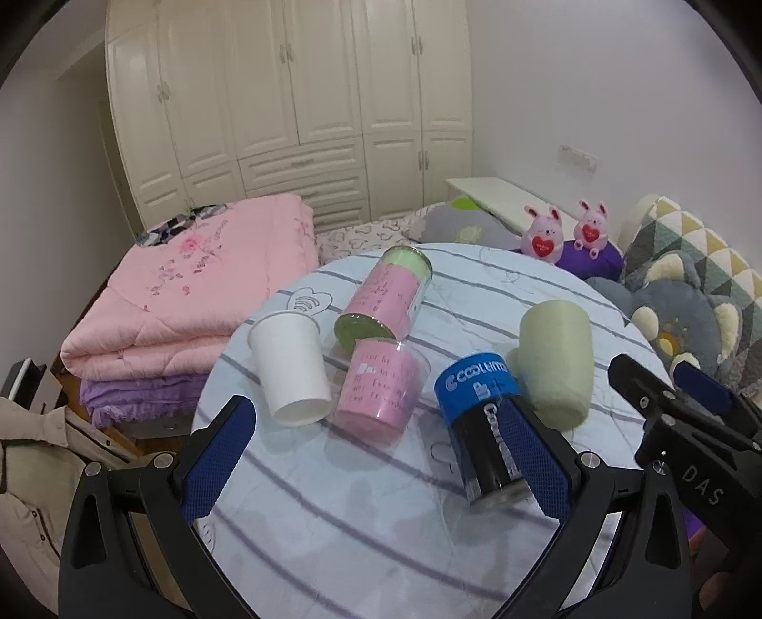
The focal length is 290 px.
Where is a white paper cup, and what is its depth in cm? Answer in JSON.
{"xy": [291, 372], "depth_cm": 22.3}
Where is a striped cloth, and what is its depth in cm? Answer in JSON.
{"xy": [372, 538], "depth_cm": 16.3}
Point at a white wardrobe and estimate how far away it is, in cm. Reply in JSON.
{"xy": [286, 110], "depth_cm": 135.5}
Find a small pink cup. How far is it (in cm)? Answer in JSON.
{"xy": [381, 391], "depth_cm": 20.8}
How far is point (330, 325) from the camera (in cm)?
33.4
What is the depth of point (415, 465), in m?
0.209
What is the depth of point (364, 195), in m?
1.822
